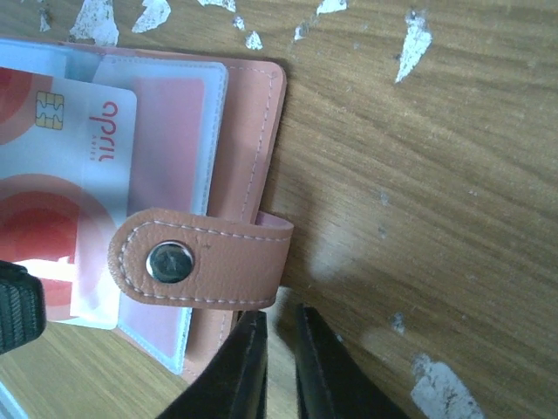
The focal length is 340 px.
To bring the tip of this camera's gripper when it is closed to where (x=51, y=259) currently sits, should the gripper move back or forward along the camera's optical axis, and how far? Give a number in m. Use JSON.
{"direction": "forward", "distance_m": 0.021}

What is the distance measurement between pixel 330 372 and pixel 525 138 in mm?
62

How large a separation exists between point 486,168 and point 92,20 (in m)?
0.14

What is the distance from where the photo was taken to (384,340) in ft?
0.29

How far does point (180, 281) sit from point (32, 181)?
0.07 meters

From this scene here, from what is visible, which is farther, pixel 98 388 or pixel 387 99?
pixel 98 388

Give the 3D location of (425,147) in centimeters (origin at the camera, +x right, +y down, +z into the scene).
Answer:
(3.4, -1.5, 8.0)

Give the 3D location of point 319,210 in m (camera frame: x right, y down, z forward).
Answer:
(0.011, 0.000, 0.093)

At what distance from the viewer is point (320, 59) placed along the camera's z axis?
9.0 cm

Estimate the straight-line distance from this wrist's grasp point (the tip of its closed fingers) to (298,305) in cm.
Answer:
0.8

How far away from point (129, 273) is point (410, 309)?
0.218ft

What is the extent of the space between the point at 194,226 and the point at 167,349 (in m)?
0.05

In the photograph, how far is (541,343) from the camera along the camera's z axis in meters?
0.07

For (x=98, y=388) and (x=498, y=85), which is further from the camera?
(x=98, y=388)

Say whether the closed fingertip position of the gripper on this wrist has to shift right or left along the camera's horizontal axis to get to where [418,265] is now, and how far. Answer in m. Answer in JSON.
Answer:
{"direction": "right", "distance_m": 0.033}

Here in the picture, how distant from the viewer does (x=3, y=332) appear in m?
0.07

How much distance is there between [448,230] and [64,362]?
17.2 cm

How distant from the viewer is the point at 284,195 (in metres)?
0.10

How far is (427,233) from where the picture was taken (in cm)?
8.1

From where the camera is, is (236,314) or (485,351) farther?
(236,314)

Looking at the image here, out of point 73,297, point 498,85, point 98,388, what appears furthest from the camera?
point 98,388

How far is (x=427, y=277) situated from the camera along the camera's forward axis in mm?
82

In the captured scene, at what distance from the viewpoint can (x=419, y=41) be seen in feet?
0.26

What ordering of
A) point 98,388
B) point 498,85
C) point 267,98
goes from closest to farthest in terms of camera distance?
point 498,85, point 267,98, point 98,388

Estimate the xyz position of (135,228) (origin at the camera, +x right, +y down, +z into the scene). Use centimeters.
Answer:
(-3.1, 0.4, 7.3)

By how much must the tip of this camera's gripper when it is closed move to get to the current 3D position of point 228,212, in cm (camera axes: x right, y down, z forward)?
(-1.5, -3.2, 0.3)

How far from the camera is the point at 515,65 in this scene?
2.79 inches
